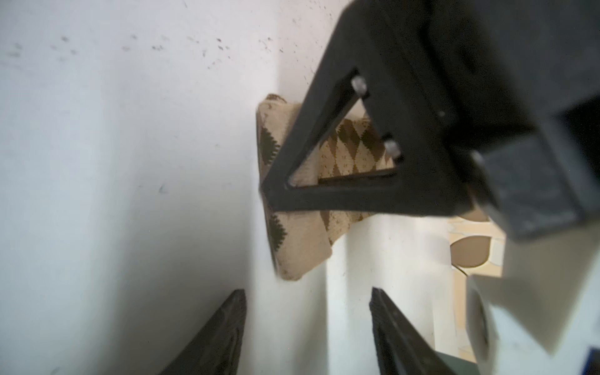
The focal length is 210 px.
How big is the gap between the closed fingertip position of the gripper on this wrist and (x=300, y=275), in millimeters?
20

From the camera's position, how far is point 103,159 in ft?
0.220

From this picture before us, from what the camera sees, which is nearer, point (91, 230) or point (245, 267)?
point (91, 230)

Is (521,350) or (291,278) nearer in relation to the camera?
(521,350)

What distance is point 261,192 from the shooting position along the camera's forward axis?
112 mm

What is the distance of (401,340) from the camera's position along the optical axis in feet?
0.211

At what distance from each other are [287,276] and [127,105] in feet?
0.320

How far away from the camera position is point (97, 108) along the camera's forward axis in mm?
67

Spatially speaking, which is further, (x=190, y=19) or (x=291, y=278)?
(x=291, y=278)

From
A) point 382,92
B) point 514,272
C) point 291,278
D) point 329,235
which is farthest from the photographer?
point 329,235

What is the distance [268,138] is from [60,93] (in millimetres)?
69

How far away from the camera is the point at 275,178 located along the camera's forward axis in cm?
9.9

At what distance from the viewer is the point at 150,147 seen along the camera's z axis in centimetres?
7.7

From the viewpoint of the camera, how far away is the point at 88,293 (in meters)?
0.063

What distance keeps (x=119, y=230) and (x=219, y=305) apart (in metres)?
0.048

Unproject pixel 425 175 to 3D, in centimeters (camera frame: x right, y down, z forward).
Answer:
(3.4, -0.2, 6.0)

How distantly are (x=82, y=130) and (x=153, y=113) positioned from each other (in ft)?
0.067

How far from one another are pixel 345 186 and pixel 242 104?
0.220 feet

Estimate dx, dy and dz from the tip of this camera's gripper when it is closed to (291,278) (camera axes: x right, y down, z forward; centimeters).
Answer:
(-0.8, -0.2, 1.9)

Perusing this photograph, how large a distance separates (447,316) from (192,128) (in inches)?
22.71

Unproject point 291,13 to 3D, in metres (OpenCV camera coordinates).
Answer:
(-0.011, -0.106, 0.140)

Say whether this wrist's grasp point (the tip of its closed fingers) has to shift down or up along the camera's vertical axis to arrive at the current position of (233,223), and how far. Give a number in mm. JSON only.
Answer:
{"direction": "up", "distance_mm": 32}

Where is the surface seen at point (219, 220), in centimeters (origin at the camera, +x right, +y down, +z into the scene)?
(-3.9, 1.6, 9.5)

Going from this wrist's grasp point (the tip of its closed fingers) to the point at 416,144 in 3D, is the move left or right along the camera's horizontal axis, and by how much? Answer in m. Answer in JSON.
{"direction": "right", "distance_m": 0.032}

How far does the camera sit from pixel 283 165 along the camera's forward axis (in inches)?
3.72

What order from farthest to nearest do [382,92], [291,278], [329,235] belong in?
[329,235] > [291,278] > [382,92]

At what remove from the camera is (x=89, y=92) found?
0.215 feet
